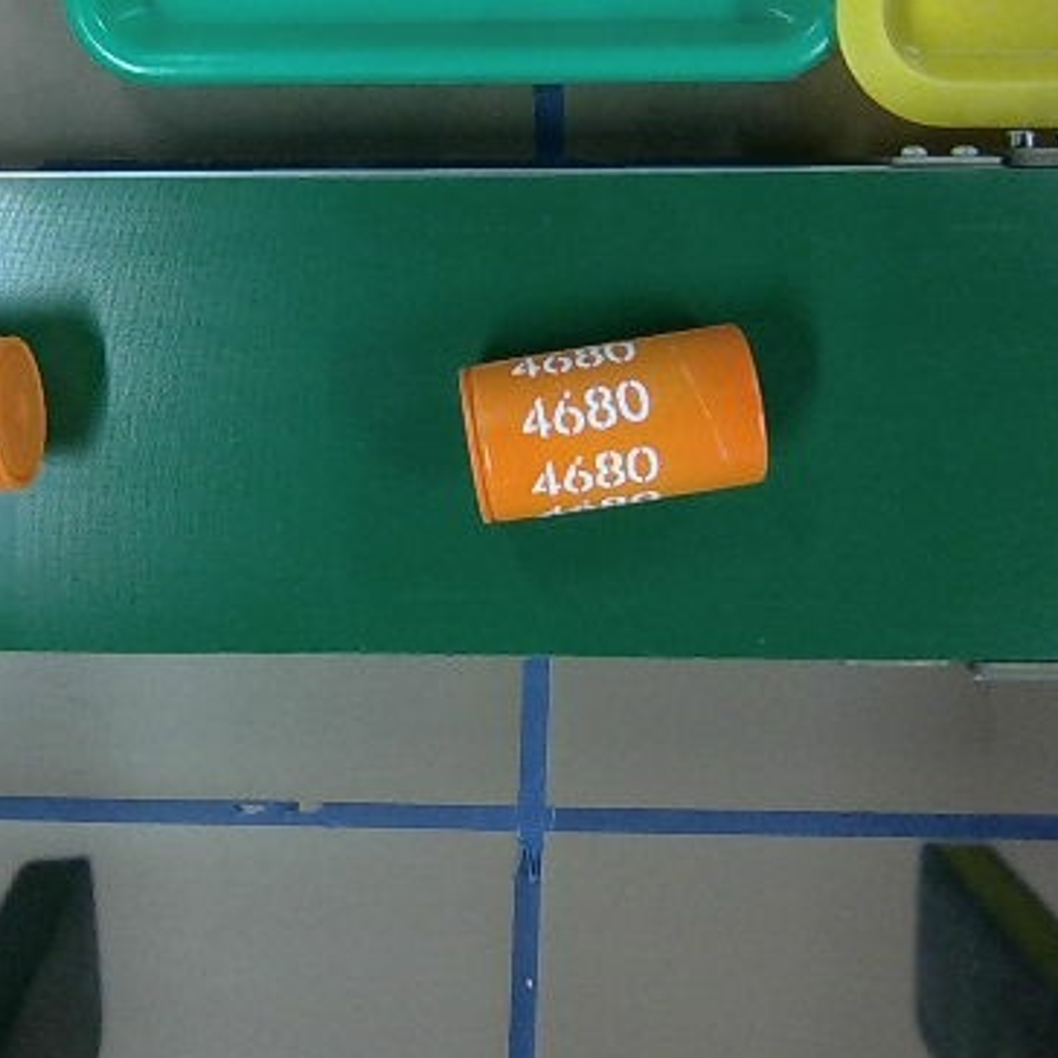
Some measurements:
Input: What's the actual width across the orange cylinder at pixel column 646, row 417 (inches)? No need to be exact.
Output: Somewhere near 2 inches.
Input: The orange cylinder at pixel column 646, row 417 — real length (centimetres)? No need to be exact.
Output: I'd put the orange cylinder at pixel column 646, row 417 at 8 centimetres.
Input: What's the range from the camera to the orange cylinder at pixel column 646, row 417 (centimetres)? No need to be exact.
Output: Looks like 38 centimetres.
